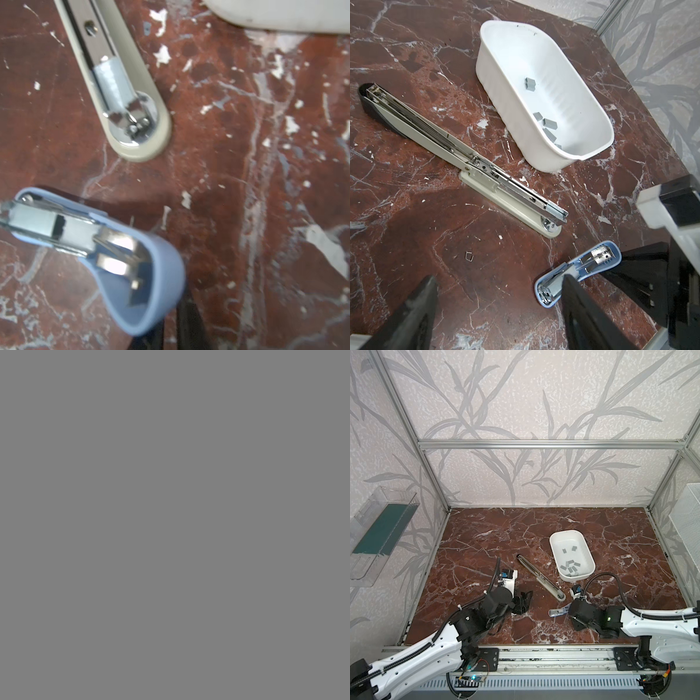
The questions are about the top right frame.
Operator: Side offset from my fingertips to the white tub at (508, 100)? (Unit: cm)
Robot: right by 1.7 cm
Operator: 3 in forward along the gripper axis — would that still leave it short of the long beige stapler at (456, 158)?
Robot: yes
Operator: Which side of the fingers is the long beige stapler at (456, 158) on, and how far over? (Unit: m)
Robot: left by 0.046 m
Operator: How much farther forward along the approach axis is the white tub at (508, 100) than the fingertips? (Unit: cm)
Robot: around 23.2 cm
